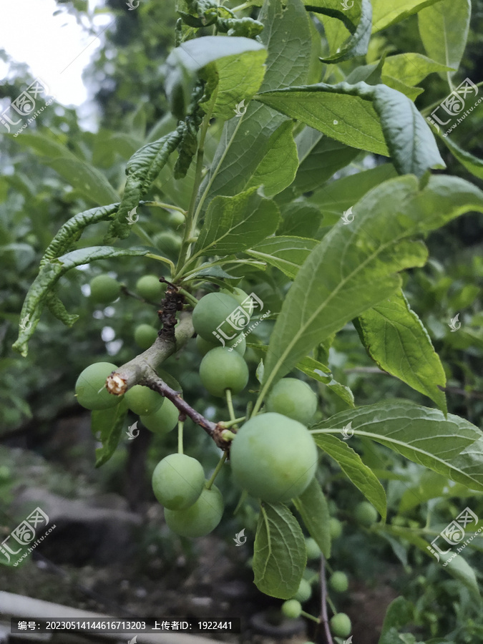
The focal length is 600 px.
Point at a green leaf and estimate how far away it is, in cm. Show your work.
Position in the image: (363, 121)
Edges: (258, 94), (437, 148)
Span in the image = √((437 − 258)² + (148 − 94)²) = 187 px
True span ≈ 5.5 cm
Depth = focal length × true span ÷ span in the image = 600 × 5.5 ÷ 187 = 17.6 cm
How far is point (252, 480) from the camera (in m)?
0.150
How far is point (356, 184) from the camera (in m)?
0.266
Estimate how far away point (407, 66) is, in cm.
23.2
